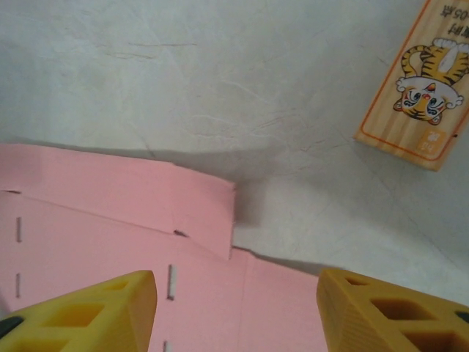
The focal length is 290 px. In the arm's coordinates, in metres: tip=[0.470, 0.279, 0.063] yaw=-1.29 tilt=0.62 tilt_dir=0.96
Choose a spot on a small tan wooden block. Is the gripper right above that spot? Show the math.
Small tan wooden block: at (415, 119)
Going straight down, the gripper lands at: (274, 253)
Gap right in the picture ≈ 0.054 m
Gap up in the picture ≈ 0.054 m
Picture right, in the arm's axes = (cos(yaw), sin(yaw)) = (cos(-1.29), sin(-1.29)) = (0.277, -0.961)
Picture up, in the arm's axes = (-sin(yaw), cos(yaw)) = (0.961, 0.277)
Move = gap right × picture right + gap up × picture up = 0.054 × (0.277, -0.961) + 0.054 × (0.961, 0.277) = (0.067, -0.037) m
Target = tip + move = (0.470, 0.279) + (0.067, -0.037) = (0.537, 0.242) m
Length of the move = √(0.067² + (-0.037)²) = 0.077 m
Lined up (within 0.02 m)? 0.077 ≥ 0.02, so no
